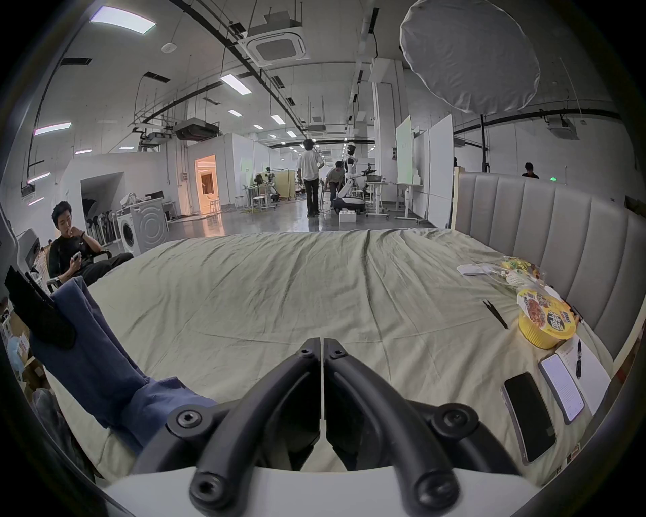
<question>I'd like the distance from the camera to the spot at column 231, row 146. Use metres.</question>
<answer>5.77 meters</answer>
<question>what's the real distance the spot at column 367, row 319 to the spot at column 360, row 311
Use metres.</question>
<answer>0.03 meters</answer>
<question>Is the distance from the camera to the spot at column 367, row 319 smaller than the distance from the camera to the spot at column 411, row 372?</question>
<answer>No</answer>
